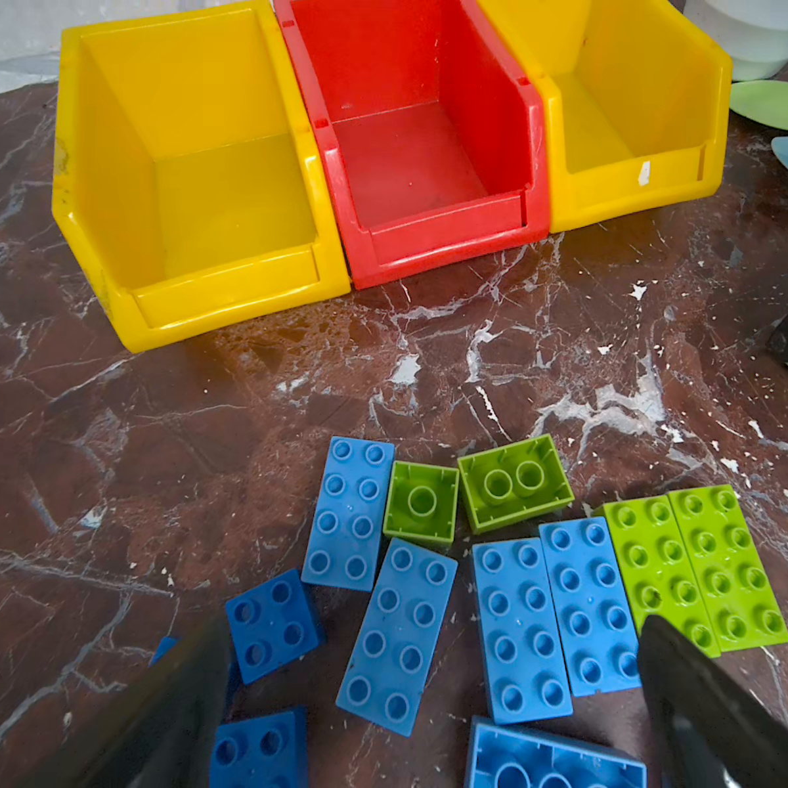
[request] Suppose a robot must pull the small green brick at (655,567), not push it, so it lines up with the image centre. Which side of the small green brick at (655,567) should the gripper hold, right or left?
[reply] Left.
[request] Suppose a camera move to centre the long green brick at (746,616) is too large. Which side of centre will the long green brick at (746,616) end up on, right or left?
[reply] Left.
